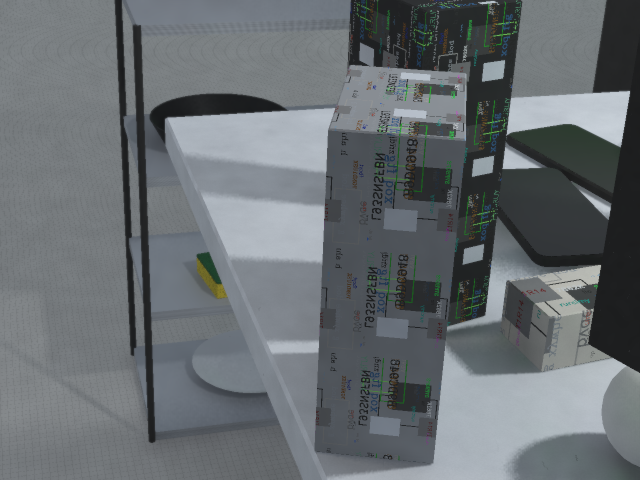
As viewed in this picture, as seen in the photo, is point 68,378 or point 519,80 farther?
point 519,80

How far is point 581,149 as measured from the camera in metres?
0.938

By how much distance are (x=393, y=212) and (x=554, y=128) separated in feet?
1.719

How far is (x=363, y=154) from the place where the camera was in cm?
48.6

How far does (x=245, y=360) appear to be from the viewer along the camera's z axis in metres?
2.170

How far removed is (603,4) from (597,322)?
4.863 m

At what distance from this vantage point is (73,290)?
2441 millimetres

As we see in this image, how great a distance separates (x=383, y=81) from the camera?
0.546 meters

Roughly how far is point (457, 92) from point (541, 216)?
29.7 centimetres

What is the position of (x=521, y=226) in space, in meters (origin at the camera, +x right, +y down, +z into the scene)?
(0.145, -0.010, 0.794)

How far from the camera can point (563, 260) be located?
753 millimetres

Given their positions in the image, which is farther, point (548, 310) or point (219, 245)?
point (219, 245)

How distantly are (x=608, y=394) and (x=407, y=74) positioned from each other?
18.9cm

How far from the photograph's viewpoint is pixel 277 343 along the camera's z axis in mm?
653

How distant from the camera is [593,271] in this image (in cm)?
67.2

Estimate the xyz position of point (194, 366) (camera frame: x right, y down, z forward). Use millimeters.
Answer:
(-240, 242, 2109)

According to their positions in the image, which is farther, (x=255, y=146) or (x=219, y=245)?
(x=255, y=146)
